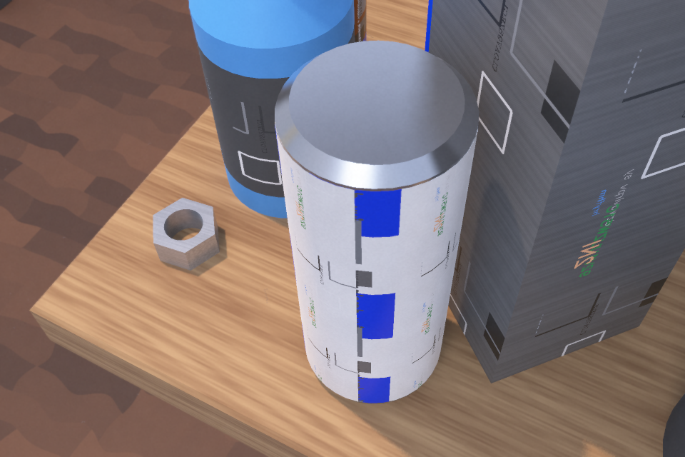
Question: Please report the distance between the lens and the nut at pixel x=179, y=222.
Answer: 0.335 metres.

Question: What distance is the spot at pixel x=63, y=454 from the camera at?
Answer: 1.019 metres.

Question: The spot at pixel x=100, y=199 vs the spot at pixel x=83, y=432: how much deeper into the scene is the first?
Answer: 0.240 metres.

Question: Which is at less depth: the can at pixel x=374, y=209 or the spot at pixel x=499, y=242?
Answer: The can at pixel x=374, y=209.

